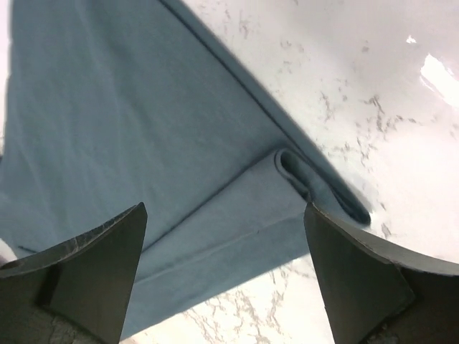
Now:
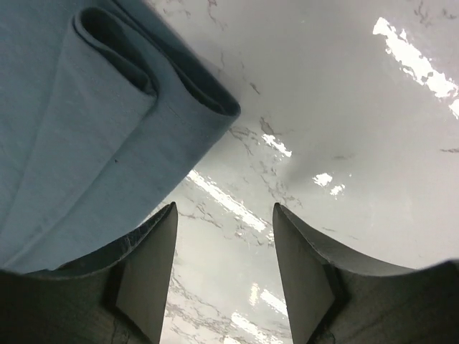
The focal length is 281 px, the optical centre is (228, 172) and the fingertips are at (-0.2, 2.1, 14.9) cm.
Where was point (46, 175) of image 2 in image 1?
[194, 232]
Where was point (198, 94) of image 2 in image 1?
[342, 205]
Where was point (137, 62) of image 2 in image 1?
[304, 182]
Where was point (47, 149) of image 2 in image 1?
[204, 216]
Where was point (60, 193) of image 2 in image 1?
[202, 245]
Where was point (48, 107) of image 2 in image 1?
[218, 192]
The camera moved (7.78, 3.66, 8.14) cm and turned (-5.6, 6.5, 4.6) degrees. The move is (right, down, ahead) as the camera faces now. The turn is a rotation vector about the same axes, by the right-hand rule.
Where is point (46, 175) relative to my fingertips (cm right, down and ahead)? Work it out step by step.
Same point in image 1: (194, 232)
Lens distortion: small
With the camera's turn undone = (194, 232) rotated by (5.6, -6.5, -4.6) degrees = (166, 208)
Parallax in x = 166 - 46 = 120 px
Pixels from centre = 166 - 228 = -62 px
Depth = (focal length * move right - pixels from centre * move ahead) / parallax = (281 * 7.78 - (-62) * 8.14) / 120 = (2186.18 - (-504.68)) / 120 = 2690.86 / 120 = 22.4 cm
Right of the camera = (x - centre x) * depth / focal length = (46 - 228) * 22.4 / 281 = -14.5 cm
Down from the camera = (y - centre y) * depth / focal length = (175 - 172) * 22.4 / 281 = 0.2 cm
Offset = (right, down, depth) - fingertips = (-14.5, 0.2, 22.4) - (-0.2, 2.1, 14.9) = (-14.3, -1.9, 7.5) cm
Between the fingers? no
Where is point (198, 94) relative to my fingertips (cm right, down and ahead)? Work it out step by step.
Same point in image 1: (342, 205)
Lens distortion: small
With the camera's turn undone = (342, 205) rotated by (5.6, -6.5, -4.6) degrees = (307, 169)
Parallax in x = 307 - 198 = 109 px
Pixels from centre = 307 - 228 = 79 px
Depth = (focal length * move right - pixels from centre * move ahead) / parallax = (281 * 7.78 - 79 * 8.14) / 109 = (2186.18 - 643.06) / 109 = 1543.12 / 109 = 14.2 cm
Right of the camera = (x - centre x) * depth / focal length = (198 - 228) * 14.2 / 281 = -1.5 cm
Down from the camera = (y - centre y) * depth / focal length = (94 - 172) * 14.2 / 281 = -3.9 cm
Offset = (right, down, depth) - fingertips = (-1.5, -3.9, 14.2) - (-0.2, 2.1, 14.9) = (-1.3, -6.0, -0.7) cm
Between the fingers? no
